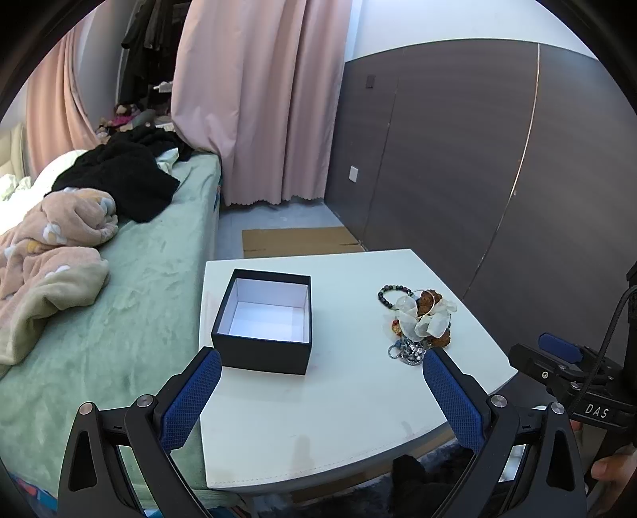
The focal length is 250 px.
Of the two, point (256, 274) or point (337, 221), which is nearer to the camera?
point (256, 274)

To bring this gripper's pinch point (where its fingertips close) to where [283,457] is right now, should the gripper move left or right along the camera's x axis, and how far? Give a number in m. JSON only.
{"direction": "left", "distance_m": 0.034}

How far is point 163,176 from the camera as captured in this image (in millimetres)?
568

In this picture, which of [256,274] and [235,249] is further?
[235,249]

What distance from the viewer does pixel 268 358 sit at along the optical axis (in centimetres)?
24.3

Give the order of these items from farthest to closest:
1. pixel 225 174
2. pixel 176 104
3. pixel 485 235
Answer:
1. pixel 225 174
2. pixel 176 104
3. pixel 485 235

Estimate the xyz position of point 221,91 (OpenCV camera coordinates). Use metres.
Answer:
(-0.569, -1.066, 1.022)

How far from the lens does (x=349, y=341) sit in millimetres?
315

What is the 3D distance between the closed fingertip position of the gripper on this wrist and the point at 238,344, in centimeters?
13.1

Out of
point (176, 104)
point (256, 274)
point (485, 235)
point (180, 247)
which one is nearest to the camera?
point (256, 274)

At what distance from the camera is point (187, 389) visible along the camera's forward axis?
0.07 meters

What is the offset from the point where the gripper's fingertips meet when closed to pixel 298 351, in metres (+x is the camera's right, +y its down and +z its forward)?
(-0.022, 0.039, 0.107)

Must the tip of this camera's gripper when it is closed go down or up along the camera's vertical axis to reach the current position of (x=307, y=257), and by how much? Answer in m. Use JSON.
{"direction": "up", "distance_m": 0.072}

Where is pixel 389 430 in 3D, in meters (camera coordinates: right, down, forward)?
(0.072, 0.162, 0.215)

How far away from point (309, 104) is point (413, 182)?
95.3cm

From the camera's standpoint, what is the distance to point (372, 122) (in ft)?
3.75

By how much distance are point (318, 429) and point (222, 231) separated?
1361 millimetres

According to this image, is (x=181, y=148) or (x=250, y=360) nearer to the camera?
(x=250, y=360)

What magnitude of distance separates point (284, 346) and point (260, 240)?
1176 mm

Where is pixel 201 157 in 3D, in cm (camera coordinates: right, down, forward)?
(-64.7, -64.7, 110.1)

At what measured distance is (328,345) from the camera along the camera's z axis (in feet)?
1.00

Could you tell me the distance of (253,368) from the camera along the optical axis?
10.01 inches

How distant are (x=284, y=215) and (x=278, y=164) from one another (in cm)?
35.7

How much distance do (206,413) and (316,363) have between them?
14.1 centimetres

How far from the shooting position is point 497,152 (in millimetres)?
535

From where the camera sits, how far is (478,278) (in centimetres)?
69.2

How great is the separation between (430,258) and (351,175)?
800 millimetres
